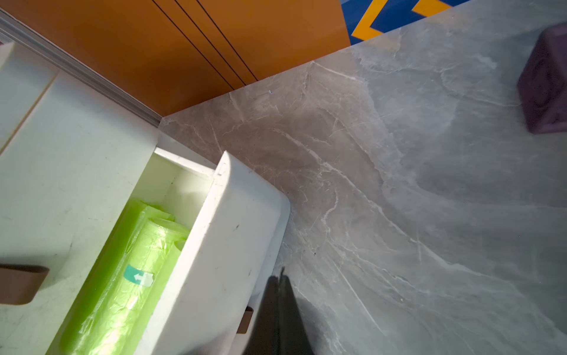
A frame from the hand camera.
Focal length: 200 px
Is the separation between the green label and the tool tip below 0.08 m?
no
